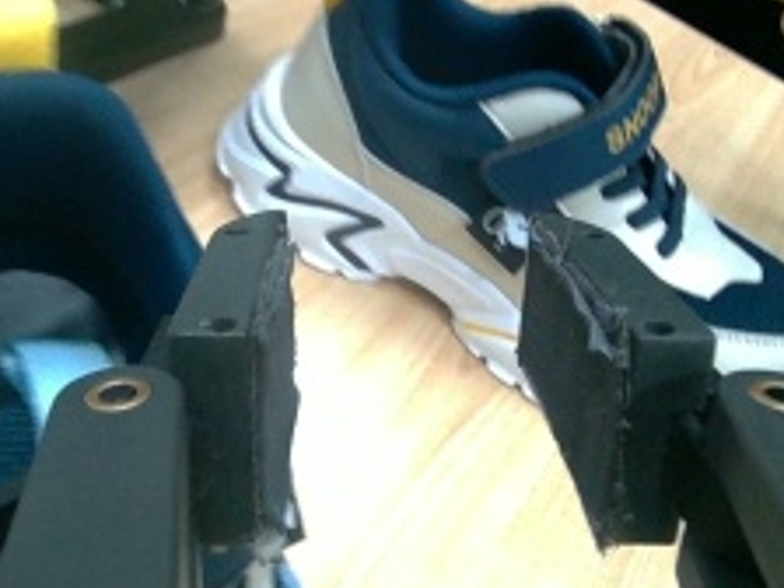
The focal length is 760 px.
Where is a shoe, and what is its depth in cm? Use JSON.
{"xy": [449, 120], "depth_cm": 21.9}
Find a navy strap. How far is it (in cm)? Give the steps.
Pixel: (554, 162)
Edge pixels: (516, 209), (653, 59)
Span in pixels = √((653 − 516)² + (209 − 59)²) = 203 px
Actual span ≈ 5.9 cm
Depth = focal length × actual span ÷ span in pixels = 760 × 5.9 ÷ 203 = 22.1 cm
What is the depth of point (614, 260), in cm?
9.6
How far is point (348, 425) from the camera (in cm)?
23.4
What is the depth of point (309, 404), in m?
0.236
